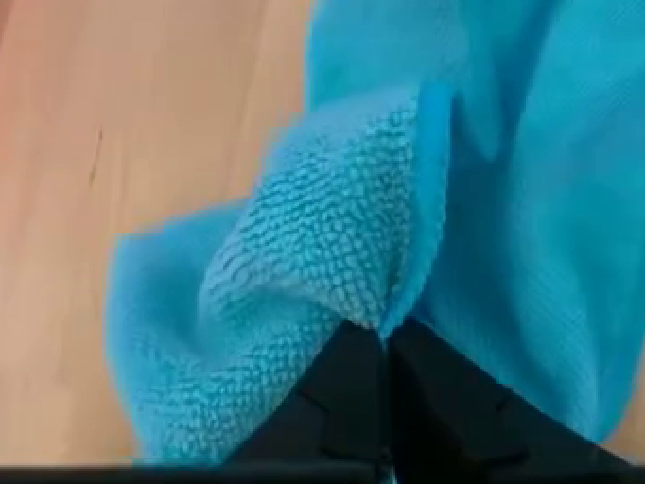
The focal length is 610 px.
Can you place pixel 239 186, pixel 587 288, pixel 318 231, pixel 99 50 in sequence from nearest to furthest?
1. pixel 318 231
2. pixel 587 288
3. pixel 239 186
4. pixel 99 50

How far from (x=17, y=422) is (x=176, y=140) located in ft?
0.424

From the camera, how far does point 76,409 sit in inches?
9.24

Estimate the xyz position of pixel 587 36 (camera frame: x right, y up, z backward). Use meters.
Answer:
(0.072, 0.056, -0.168)

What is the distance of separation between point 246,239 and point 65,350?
15.9cm

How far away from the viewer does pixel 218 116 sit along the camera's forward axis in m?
0.246

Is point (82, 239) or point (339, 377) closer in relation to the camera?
point (339, 377)

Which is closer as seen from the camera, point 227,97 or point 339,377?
point 339,377

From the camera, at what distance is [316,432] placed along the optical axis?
66mm

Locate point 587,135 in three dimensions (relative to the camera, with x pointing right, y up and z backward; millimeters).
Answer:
(72, 29, -166)

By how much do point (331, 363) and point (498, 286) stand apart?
0.295 feet

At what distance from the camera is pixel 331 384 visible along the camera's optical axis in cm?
7.7

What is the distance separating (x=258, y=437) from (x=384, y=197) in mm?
59

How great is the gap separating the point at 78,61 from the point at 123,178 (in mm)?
67

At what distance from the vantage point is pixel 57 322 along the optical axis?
0.247 metres

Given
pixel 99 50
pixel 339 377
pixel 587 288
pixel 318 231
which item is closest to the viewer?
pixel 339 377

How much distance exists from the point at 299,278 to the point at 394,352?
0.087 ft

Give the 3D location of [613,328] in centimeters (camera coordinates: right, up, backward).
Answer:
(7.8, -2.3, -16.4)

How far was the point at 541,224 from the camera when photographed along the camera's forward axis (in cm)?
16.3

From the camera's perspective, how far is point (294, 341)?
114 millimetres

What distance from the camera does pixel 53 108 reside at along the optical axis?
0.903 feet

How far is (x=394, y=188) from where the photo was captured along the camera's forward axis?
0.373 feet

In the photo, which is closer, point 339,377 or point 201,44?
point 339,377
